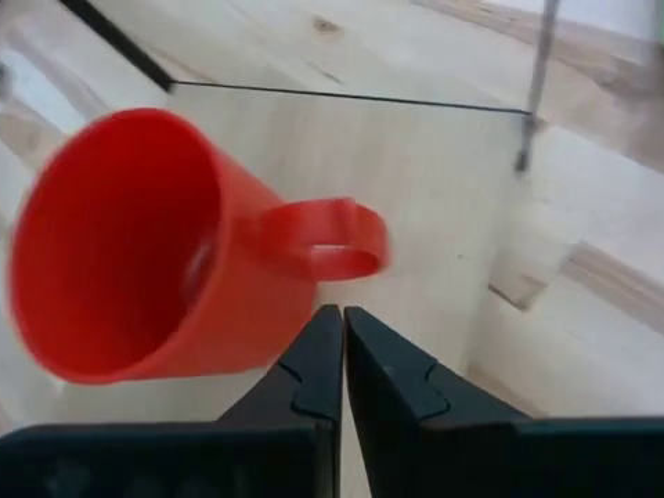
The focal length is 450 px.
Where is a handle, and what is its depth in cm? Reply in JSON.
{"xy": [328, 230], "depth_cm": 13.1}
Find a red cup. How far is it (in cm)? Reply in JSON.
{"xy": [170, 264], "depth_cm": 20.5}
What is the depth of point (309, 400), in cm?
6.2
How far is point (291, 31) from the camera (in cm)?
30.7
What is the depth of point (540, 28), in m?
0.24
